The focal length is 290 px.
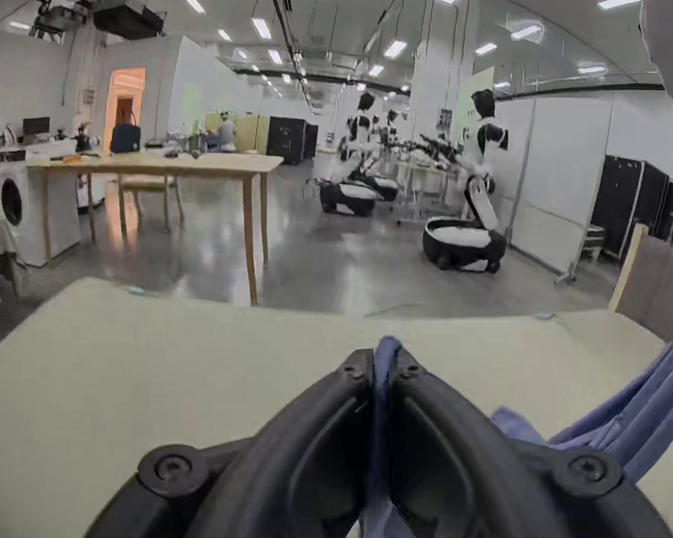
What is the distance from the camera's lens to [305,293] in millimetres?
1803

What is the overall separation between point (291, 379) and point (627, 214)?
4332mm

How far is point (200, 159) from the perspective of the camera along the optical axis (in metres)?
1.49

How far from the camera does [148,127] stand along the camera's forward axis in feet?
16.62

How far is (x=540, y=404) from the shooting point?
0.48 metres

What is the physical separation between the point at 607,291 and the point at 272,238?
332.0 centimetres

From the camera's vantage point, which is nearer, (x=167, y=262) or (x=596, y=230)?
(x=167, y=262)

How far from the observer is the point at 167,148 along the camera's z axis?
1516 millimetres

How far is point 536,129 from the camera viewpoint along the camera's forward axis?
2.32 metres

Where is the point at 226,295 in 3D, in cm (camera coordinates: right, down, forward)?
(-66.8, 17.4, 168.2)

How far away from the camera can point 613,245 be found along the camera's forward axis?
2.64m

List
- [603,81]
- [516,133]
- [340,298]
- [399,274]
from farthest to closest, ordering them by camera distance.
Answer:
[603,81]
[516,133]
[399,274]
[340,298]

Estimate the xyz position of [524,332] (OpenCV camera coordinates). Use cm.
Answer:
(55.2, 21.3, 73.6)

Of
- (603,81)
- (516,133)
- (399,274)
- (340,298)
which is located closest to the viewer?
(340,298)

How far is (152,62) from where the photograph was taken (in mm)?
4455

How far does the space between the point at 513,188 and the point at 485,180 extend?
3.535 feet

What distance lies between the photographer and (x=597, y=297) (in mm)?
1852

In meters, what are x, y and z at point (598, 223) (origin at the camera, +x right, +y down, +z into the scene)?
(3.673, -0.514, 2.889)

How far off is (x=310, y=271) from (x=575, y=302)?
6.984 ft

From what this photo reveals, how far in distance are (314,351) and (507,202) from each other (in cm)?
317.5

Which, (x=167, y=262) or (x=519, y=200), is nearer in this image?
(x=167, y=262)

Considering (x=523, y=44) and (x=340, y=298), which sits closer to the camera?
(x=340, y=298)

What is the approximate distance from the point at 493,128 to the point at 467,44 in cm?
432.4
